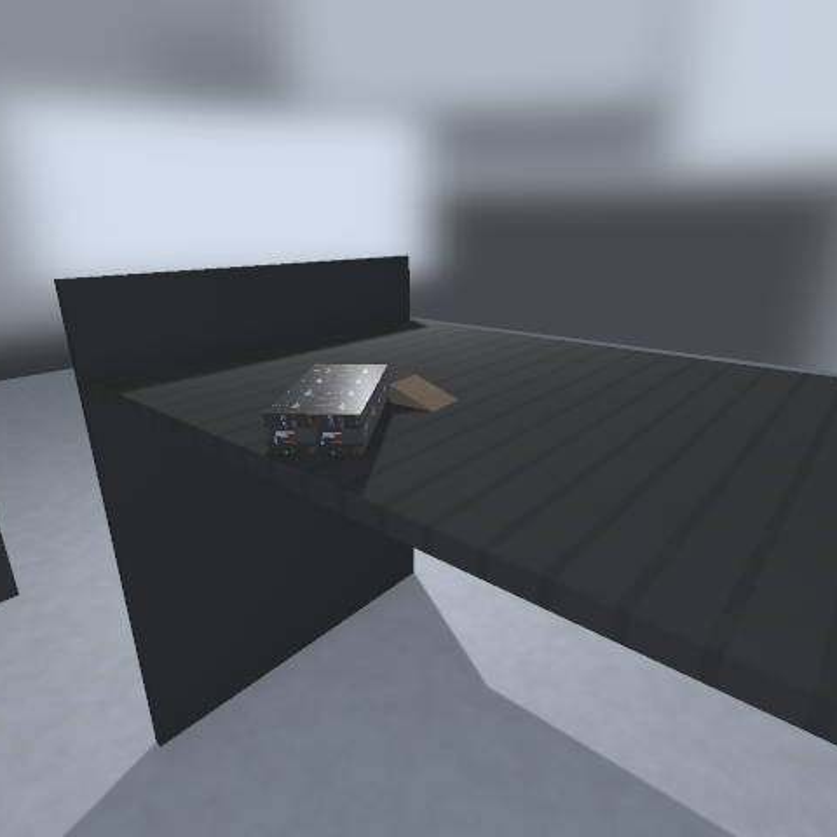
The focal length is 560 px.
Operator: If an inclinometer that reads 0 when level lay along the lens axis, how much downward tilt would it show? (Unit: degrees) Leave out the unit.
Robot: 19
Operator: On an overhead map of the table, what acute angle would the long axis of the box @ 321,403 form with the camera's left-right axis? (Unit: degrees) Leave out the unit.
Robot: 86
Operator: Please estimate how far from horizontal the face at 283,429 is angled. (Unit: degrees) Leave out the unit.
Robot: 90
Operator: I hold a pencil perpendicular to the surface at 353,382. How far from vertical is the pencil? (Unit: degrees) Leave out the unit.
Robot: 0
